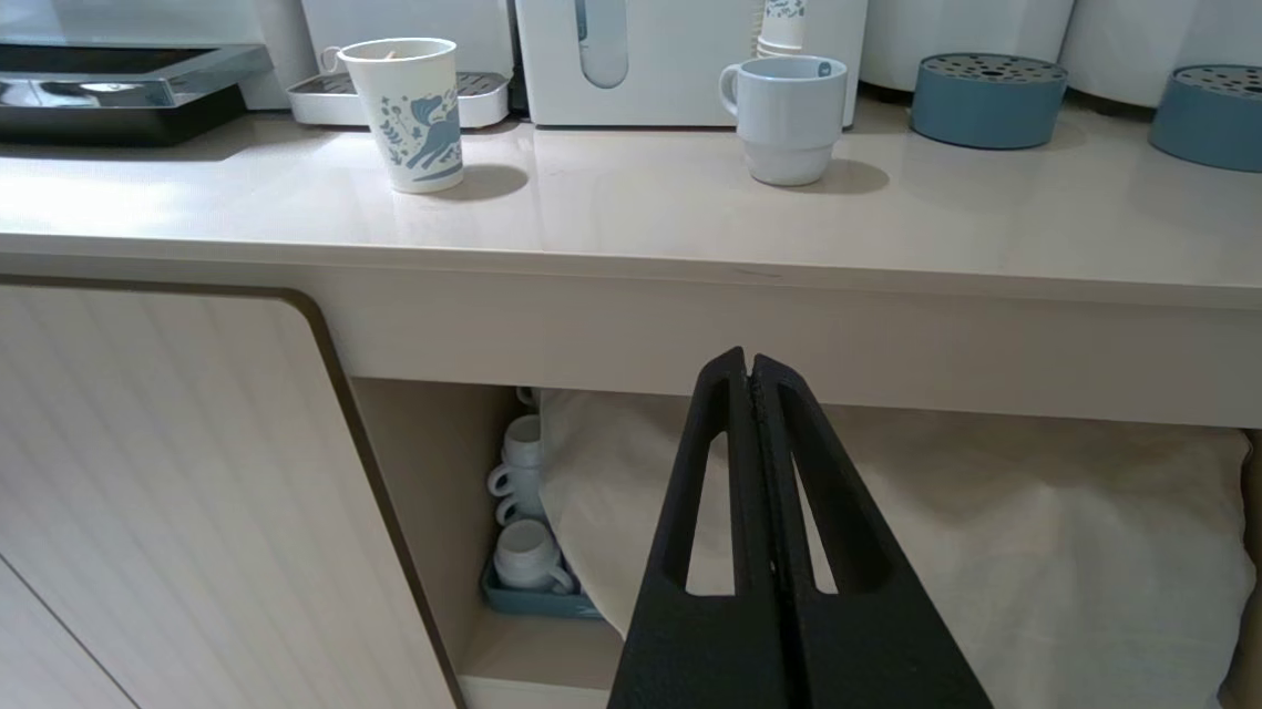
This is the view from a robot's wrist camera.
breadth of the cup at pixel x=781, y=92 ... 7.3 cm.
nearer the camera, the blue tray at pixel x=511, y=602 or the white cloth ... The white cloth.
